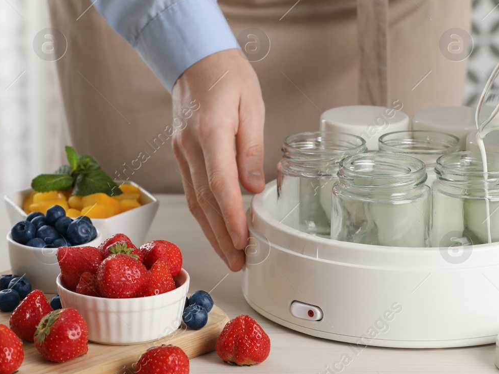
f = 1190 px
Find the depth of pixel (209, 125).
85.6 cm
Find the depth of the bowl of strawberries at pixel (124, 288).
77.1 cm
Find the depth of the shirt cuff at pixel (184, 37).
90.1 cm
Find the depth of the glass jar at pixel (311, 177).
86.5 cm
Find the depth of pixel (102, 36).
117.7 cm
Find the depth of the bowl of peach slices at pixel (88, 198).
95.2 cm
